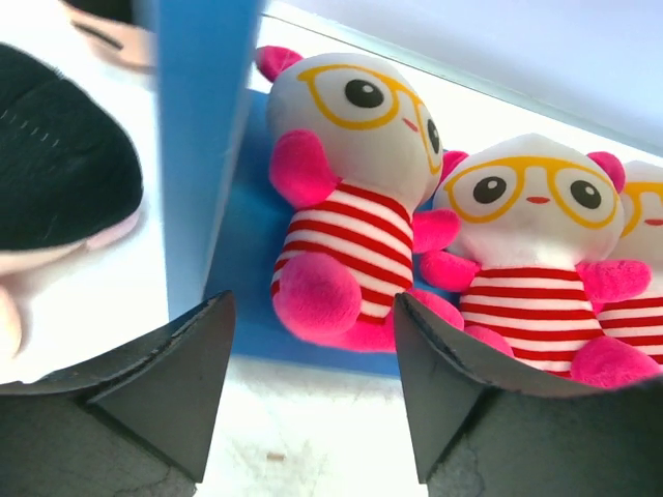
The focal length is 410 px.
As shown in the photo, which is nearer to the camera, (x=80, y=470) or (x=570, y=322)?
(x=80, y=470)

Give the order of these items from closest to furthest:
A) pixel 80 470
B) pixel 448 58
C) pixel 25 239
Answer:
1. pixel 80 470
2. pixel 25 239
3. pixel 448 58

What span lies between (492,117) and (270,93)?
27.7cm

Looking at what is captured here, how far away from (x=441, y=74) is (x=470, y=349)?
407 millimetres

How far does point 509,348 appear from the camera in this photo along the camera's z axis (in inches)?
9.31

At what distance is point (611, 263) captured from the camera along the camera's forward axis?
243 millimetres

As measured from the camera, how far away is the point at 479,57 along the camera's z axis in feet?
1.409

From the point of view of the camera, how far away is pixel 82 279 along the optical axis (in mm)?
234

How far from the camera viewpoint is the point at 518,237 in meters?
0.248

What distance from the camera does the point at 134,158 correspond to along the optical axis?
20.8 centimetres

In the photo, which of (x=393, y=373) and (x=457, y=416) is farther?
(x=393, y=373)

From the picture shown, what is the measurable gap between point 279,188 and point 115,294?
0.118 metres

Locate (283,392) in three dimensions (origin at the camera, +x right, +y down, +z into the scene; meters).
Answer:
(-0.028, 0.085, 0.248)

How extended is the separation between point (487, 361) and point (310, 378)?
188mm

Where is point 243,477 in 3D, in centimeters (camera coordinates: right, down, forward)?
(-4.7, 12.5, 22.4)

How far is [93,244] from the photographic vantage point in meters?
0.225

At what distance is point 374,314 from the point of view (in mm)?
211
